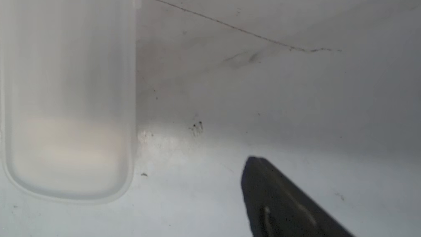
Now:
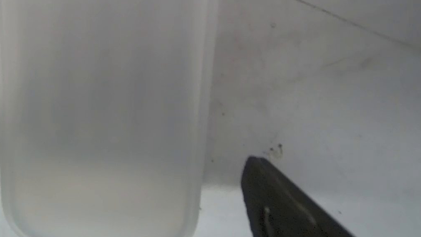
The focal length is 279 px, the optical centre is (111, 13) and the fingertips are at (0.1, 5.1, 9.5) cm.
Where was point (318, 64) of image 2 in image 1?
[219, 60]
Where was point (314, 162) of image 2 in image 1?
[227, 135]
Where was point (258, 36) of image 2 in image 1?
[175, 40]
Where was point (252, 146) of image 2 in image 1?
[180, 123]
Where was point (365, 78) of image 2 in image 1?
[254, 69]
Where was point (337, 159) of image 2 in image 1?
[243, 133]
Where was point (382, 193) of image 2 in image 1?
[282, 160]
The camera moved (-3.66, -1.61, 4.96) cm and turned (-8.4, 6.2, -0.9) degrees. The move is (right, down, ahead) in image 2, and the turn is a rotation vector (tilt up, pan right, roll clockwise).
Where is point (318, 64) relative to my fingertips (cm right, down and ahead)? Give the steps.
In image 1: (219, 60)
Lens distortion: small
With the camera's turn undone = (219, 60) rotated by (8.4, -6.2, 0.9) degrees = (184, 19)
Shift in x = 184 - 318 = -134 px
Pixels from centre = 184 - 111 = 73 px
Depth = (focal length * move right - pixels from centre * move ahead) / shift = (279 * (-3.66) - 73 * 4.96) / (-134) = (-1021.14 - 362.08) / (-134) = -1383.22 / (-134) = 10.3 cm
Right of the camera = (x - centre x) * depth / focal length = (318 - 111) * 10.3 / 279 = 7.6 cm
Down from the camera = (y - centre y) * depth / focal length = (64 - 13) * 10.3 / 279 = 1.9 cm
Offset = (right, down, depth) - fingertips = (7.6, 1.9, 10.3) - (0.1, 5.1, 9.5) = (7.5, -3.2, 0.8) cm
Is that point where the fingertips would close? no
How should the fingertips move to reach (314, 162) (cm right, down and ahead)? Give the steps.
In image 1: (227, 135)
Lens distortion: small
With the camera's turn undone = (227, 135) rotated by (8.4, -6.2, 0.9) degrees = (187, 87)
Shift in x = 187 - 314 = -127 px
Pixels from centre = 187 - 111 = 76 px
Depth = (focal length * move right - pixels from centre * move ahead) / shift = (279 * (-3.66) - 76 * 4.96) / (-127) = (-1021.14 - 376.96) / (-127) = -1398.1 / (-127) = 11.0 cm
Right of the camera ≈ 8.0 cm
Down from the camera ≈ 5.5 cm
Offset = (right, down, depth) - fingertips = (8.0, 5.5, 11.0) - (0.1, 5.1, 9.5) = (7.9, 0.4, 1.5) cm
Is that point where the fingertips would close? no
